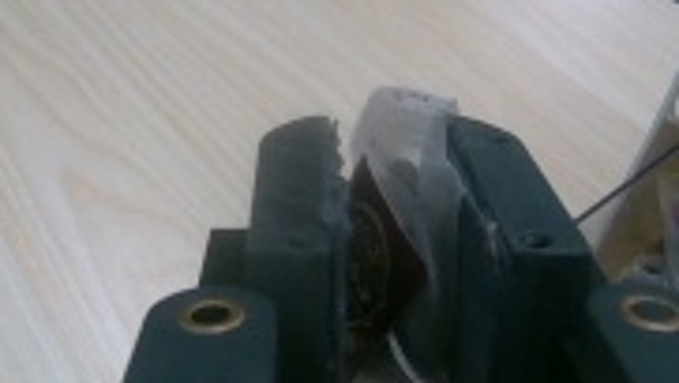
The camera sees the spot at (523, 91) at a depth of 386 millimetres.
The distance between the lens and the spot at (294, 268) is 78 millimetres.
In this image, the depth of the spot at (403, 230) is roughly 95 millimetres.
The distance between the camera and the spot at (136, 272) comes out to 280 millimetres.
